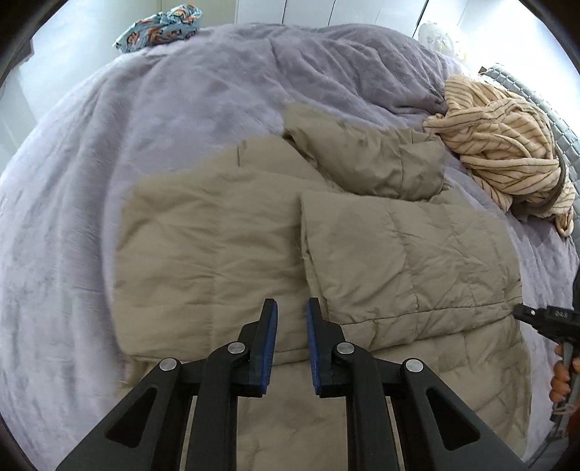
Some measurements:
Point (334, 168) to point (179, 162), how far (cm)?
18.6
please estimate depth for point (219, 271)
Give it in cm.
15.4
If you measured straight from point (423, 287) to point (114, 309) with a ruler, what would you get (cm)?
26.1
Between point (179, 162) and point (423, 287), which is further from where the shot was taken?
point (179, 162)
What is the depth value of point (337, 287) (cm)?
16.4
